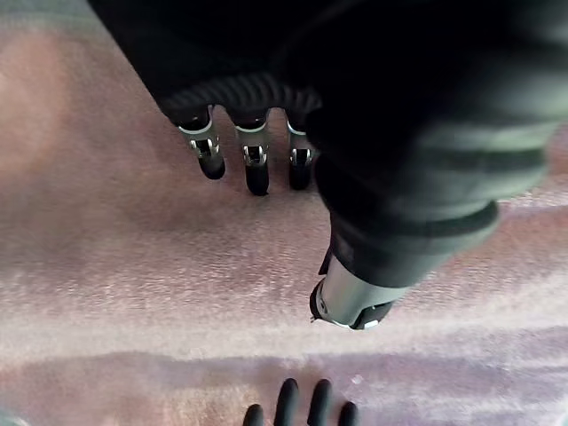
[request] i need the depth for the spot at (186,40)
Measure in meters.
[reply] 0.065 m.
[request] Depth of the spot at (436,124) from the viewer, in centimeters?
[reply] 4.9 cm.
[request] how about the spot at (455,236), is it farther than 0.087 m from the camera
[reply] No.
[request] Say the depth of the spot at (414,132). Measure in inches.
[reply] 2.0 in.
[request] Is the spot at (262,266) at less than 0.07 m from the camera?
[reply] No.
